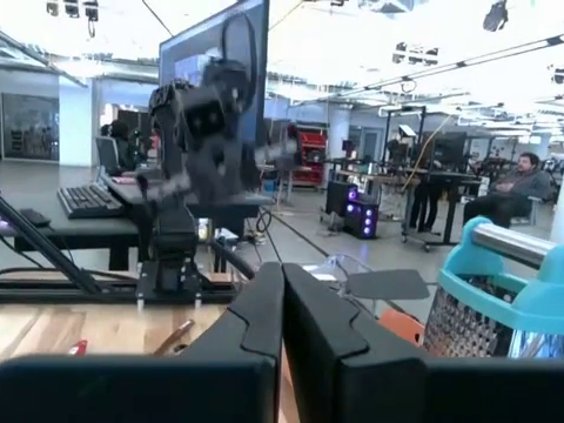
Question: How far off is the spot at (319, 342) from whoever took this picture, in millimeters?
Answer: roughly 69 mm

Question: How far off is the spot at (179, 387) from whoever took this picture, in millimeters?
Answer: roughly 34 mm

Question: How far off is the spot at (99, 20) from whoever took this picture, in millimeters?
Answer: roughly 4642 mm

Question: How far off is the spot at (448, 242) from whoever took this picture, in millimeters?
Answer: roughly 4894 mm

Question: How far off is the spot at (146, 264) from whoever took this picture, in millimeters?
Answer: roughly 780 mm

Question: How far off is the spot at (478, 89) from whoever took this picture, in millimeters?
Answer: roughly 5418 mm

